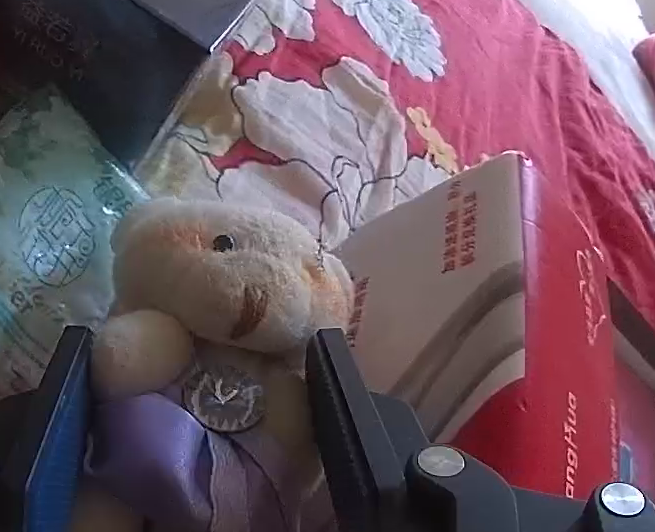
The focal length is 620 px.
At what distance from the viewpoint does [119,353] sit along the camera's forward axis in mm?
109

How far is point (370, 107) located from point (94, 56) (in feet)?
0.54

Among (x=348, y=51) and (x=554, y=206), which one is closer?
(x=554, y=206)

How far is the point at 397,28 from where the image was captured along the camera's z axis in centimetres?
37.6

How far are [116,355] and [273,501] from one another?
3.9 centimetres

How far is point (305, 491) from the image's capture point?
0.11m

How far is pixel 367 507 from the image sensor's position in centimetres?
7.9

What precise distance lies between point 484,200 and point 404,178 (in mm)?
114

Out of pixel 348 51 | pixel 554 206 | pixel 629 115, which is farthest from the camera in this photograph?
pixel 629 115

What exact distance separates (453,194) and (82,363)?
119 mm

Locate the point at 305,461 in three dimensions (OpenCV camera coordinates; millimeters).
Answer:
(-3, 36, 111)

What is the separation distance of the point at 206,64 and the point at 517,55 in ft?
1.47

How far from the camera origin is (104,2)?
0.14 m

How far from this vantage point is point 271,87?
0.25 meters

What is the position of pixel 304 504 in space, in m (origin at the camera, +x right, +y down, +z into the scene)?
(-0.003, 0.044, 0.108)

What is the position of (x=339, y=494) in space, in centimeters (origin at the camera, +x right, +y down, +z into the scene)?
(0.3, 3.5, 9.1)

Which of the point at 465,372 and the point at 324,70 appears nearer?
the point at 465,372

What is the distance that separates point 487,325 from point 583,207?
13.74 inches

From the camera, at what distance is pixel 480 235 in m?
0.16

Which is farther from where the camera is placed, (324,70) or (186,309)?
(324,70)

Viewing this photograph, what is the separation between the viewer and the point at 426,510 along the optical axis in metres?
0.08

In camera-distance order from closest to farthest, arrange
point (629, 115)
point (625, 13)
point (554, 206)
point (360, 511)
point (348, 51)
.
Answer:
1. point (360, 511)
2. point (554, 206)
3. point (348, 51)
4. point (629, 115)
5. point (625, 13)

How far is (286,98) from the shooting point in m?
0.25
